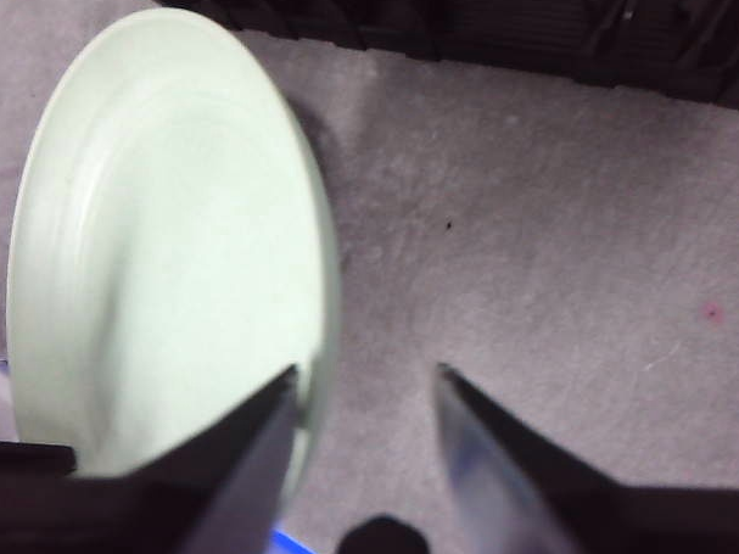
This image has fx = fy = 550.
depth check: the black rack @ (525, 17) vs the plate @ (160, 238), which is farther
the black rack

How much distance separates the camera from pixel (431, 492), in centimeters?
~37.4cm

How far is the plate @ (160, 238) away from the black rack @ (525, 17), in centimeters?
~26.0cm

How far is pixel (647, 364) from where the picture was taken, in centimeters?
~32.2cm

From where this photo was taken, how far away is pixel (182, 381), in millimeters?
~213mm

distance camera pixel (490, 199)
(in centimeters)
~35.8cm

